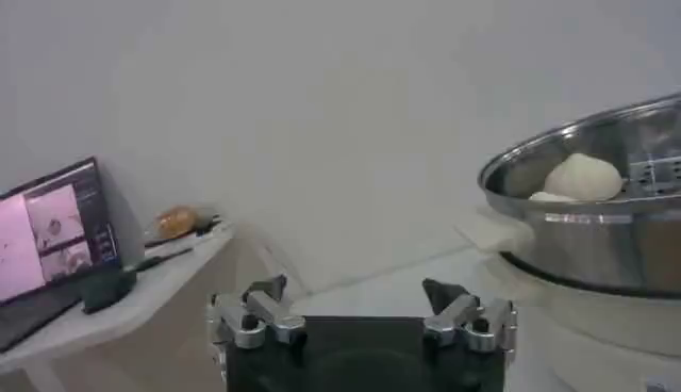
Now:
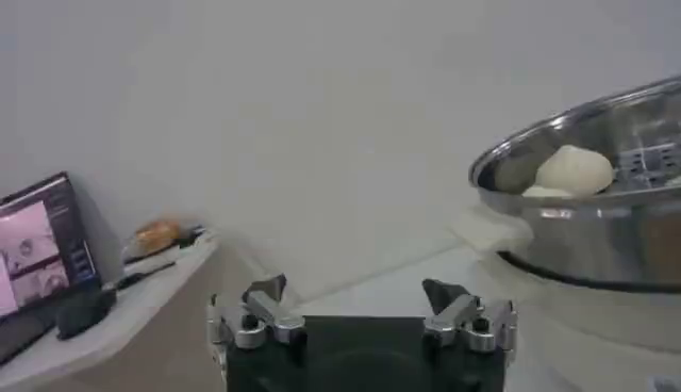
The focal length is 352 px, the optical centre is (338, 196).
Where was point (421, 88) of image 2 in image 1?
[438, 92]
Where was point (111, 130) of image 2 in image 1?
[138, 120]
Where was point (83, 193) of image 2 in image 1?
[109, 178]
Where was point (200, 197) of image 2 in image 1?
[218, 188]
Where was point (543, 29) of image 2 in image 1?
[562, 37]
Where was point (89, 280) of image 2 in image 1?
[111, 261]
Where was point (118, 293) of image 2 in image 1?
[138, 274]
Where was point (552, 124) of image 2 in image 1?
[563, 132]
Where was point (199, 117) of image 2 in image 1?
[221, 111]
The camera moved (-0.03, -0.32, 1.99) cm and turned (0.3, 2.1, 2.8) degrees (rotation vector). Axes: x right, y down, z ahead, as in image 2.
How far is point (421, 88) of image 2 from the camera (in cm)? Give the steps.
In image 1: (438, 92)
Lens distortion: small
Without the rotation = (438, 92) rotated by (-0.3, -2.1, -2.8) degrees = (419, 91)
Shift in y = 91 - 88 = 3 px, too small to triangulate
Depth by eye: about 63.7 cm
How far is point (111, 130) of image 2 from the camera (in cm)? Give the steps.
In image 1: (138, 120)
Lens distortion: small
Without the rotation = (138, 120) rotated by (-0.3, -2.1, -2.8) degrees = (117, 131)
Shift in x = 117 - 111 = 6 px, too small to triangulate
Depth by eye: about 71.5 cm
